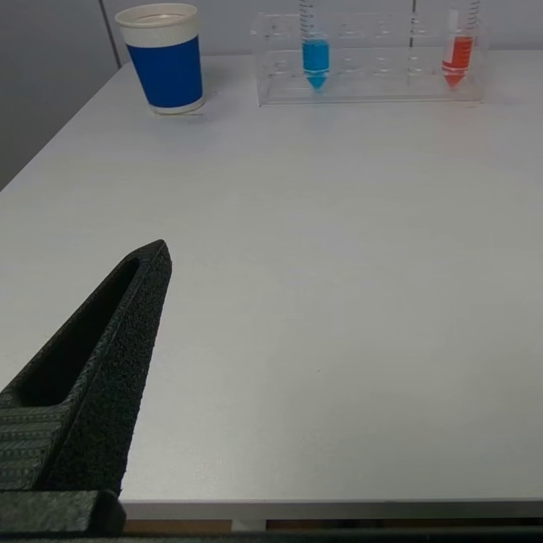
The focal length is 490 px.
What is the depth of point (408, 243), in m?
0.337
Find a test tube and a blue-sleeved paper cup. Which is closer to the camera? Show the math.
Test tube: at (315, 47), depth ≈ 50.6 cm
Blue-sleeved paper cup: at (157, 25), depth ≈ 44.2 cm
Depths: 44.2 < 50.6
Answer: blue-sleeved paper cup
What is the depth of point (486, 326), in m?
0.277
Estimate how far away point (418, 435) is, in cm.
22.8
